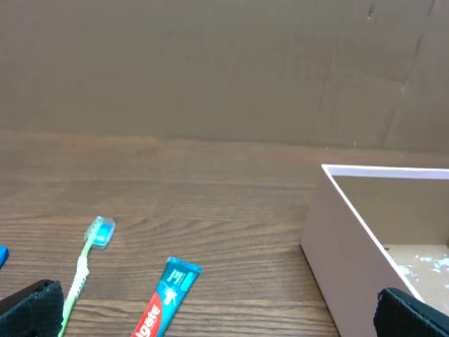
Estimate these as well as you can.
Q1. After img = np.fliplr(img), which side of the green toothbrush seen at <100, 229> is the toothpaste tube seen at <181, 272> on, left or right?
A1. left

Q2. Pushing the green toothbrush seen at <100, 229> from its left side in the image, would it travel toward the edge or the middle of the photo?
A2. the middle

